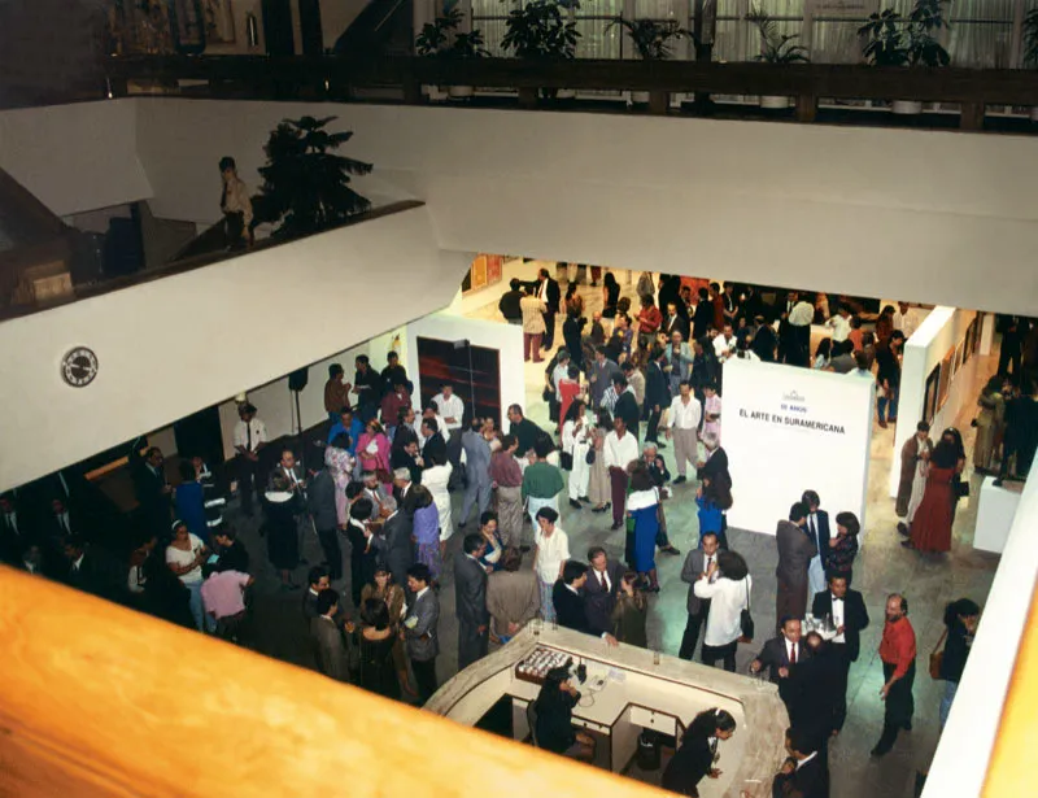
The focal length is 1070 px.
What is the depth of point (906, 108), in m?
11.34
